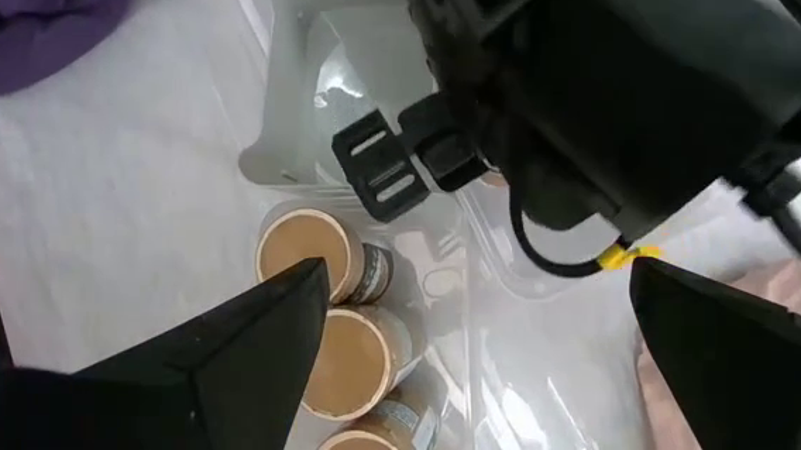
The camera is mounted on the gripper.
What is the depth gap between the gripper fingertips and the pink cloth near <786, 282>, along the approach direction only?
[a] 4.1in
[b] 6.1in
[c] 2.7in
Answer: [b]
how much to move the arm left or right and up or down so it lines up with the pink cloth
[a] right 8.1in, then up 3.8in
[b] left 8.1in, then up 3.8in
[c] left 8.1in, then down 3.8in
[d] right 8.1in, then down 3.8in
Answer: [d]
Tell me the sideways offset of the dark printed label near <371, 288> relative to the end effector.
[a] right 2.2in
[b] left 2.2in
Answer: [b]
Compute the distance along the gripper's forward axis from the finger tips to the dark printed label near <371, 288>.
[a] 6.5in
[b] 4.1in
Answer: [a]
